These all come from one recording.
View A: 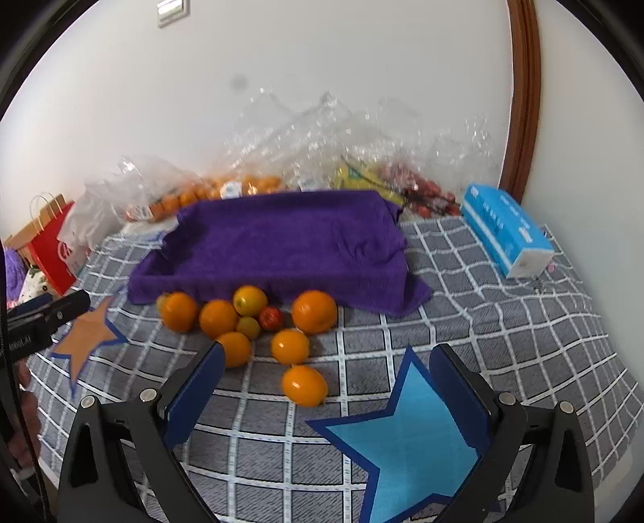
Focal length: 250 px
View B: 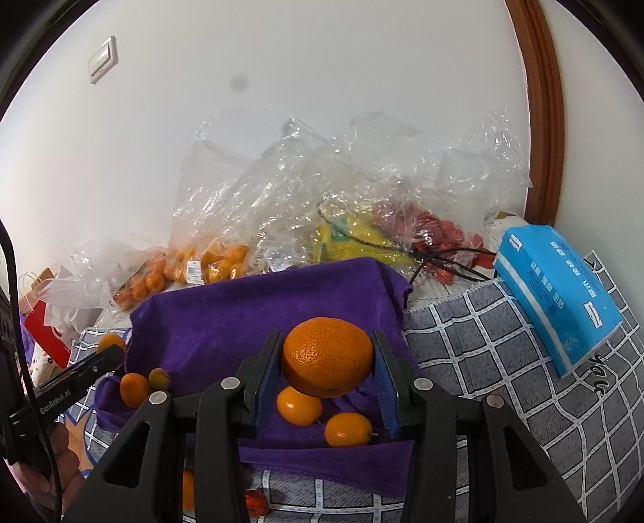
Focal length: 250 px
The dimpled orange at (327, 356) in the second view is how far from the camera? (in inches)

I'd estimate 4 in.

